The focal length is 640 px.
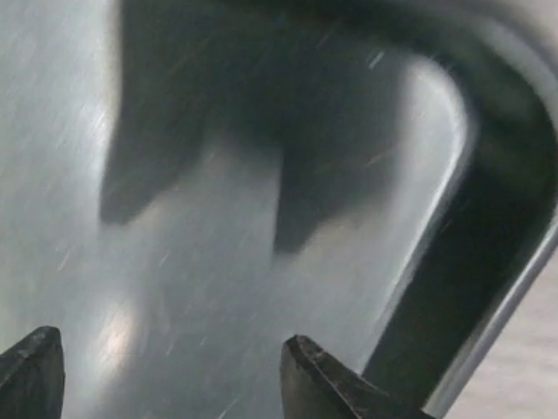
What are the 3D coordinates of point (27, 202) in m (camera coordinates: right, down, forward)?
(-0.066, -0.002, 0.159)

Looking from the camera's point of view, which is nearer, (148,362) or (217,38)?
(217,38)

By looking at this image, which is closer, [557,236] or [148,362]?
[557,236]

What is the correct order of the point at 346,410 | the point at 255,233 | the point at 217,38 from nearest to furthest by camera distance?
the point at 346,410 < the point at 217,38 < the point at 255,233

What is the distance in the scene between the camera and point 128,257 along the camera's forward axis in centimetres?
16.7

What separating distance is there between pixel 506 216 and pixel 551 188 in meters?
0.01

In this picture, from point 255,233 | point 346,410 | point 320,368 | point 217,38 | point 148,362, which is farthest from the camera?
point 148,362

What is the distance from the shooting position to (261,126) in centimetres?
14.9

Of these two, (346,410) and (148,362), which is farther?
(148,362)

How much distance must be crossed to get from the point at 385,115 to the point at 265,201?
3.4 cm

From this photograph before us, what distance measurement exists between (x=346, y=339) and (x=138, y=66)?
0.307 ft

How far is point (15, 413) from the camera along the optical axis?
0.10 metres

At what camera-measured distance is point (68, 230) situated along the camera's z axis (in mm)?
164

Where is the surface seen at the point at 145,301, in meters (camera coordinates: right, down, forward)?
(-0.038, 0.026, 0.175)

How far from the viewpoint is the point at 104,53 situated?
14.0 centimetres

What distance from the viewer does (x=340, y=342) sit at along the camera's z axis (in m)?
0.18

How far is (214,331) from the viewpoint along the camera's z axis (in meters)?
0.18

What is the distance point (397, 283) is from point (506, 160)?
4.2 cm

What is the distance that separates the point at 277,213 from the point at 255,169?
0.01 meters

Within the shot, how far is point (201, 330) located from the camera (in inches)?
7.11

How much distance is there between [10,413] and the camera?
96mm

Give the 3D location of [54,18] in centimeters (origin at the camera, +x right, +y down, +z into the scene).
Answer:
(-4.9, -4.2, 13.6)
